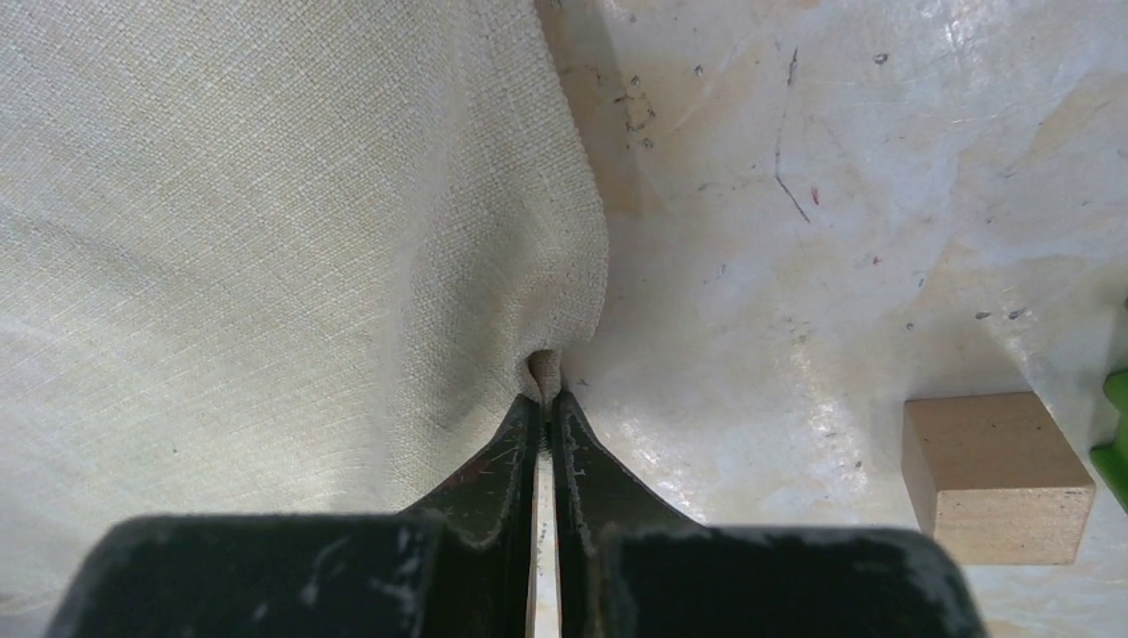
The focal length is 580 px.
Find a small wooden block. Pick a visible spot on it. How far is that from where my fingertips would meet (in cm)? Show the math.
Where the fingertips would meet: at (549, 402), depth ≈ 14.9 cm
Small wooden block: at (990, 476), depth ≈ 10.9 cm
Ahead = object depth − fingertip depth = 10.9 − 14.9 = -4.0 cm
Right of the fingertips ≈ 8.5 cm
Down from the fingertips ≈ 0.9 cm
Straight-line distance = √(ahead² + right² + down²) = √((-4.0)² + 8.5² + 0.9²) = 9.4 cm
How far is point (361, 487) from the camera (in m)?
0.186
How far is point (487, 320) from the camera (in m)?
0.139
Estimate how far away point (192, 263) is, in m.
0.146
